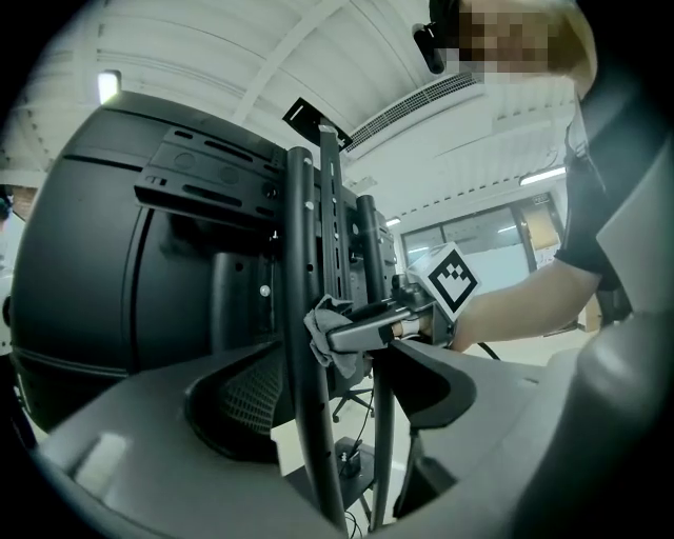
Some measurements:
Prompt: From the camera, how far is the point at 354,172?
Response: Estimated at 1678 millimetres.

Prompt: Between the point at 332,354 and the point at 354,172, what's the distance?
Response: roughly 1932 millimetres

Prompt: Which is nearest the camera out of the point at 461,295 and the point at 462,163?
Response: That would be the point at 461,295.

